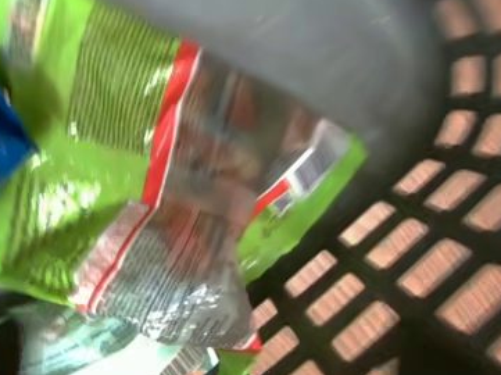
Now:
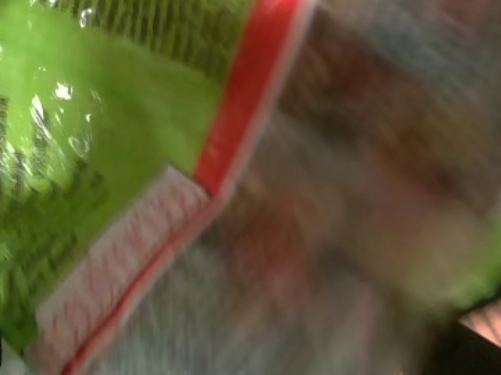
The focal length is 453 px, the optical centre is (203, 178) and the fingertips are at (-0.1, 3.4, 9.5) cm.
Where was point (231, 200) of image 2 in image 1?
[159, 206]
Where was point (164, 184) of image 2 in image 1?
[128, 207]
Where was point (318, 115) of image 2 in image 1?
[191, 163]
